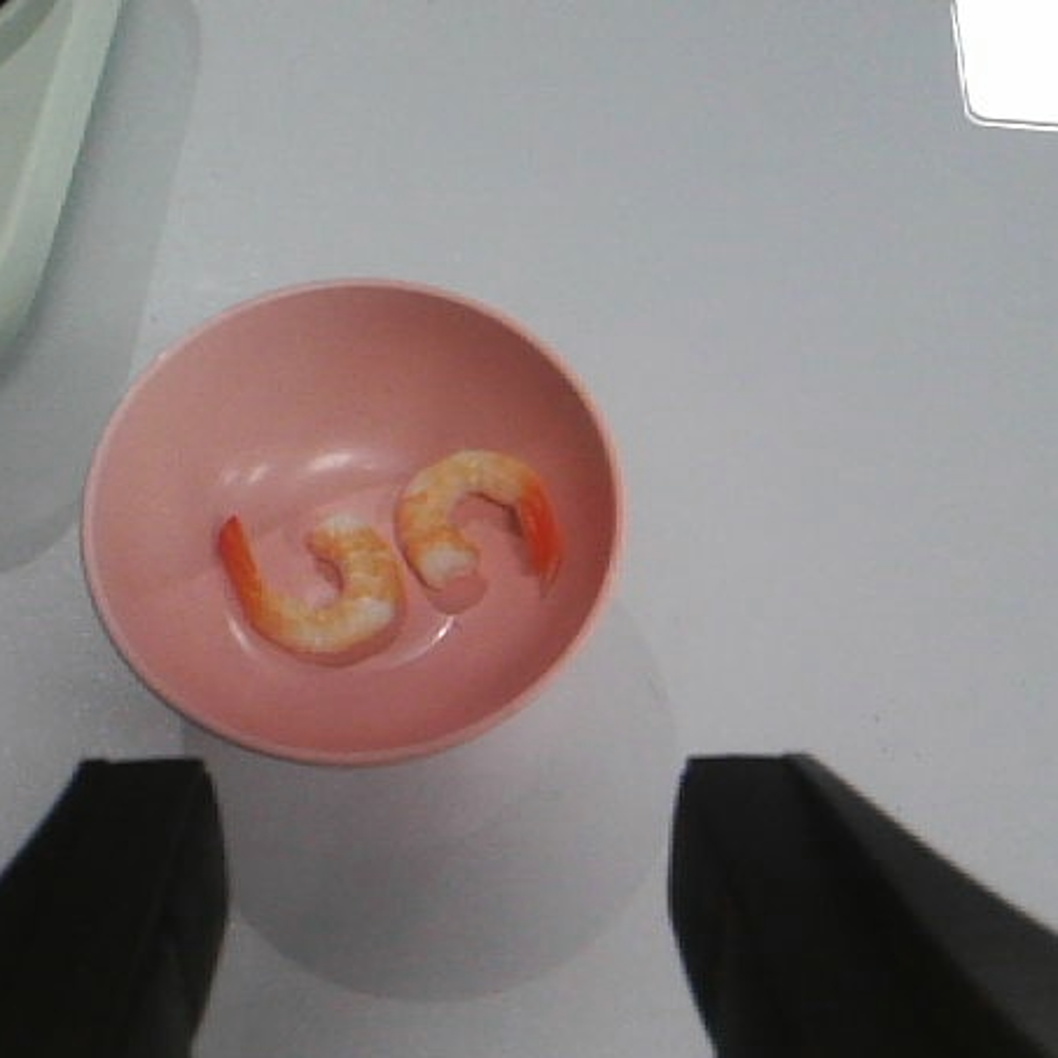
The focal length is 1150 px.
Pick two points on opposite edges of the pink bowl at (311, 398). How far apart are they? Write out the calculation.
Real span ≈ 13.1 cm
Edge pixels: (85, 523), (620, 523)
Apparent span = 620 - 85 = 535 px
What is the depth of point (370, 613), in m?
0.320
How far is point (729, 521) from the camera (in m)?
0.345
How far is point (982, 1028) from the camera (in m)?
0.075
